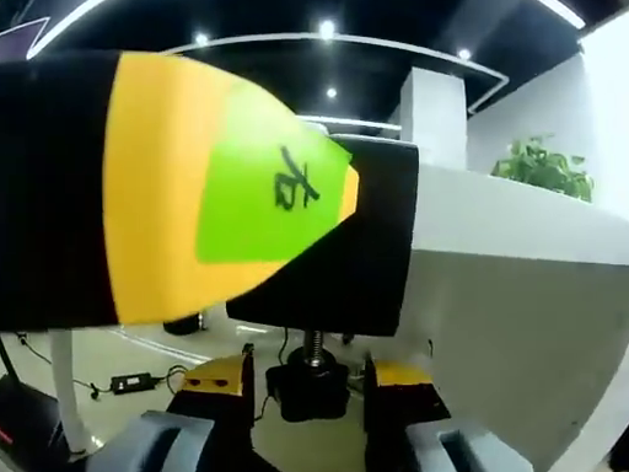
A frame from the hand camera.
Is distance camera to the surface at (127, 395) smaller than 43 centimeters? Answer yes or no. No
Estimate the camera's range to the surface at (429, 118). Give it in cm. 270.2
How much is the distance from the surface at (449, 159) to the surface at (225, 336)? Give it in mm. 2961
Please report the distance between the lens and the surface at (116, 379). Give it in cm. 67.6
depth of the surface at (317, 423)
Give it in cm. 73.5
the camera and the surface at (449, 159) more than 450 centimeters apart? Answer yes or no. No
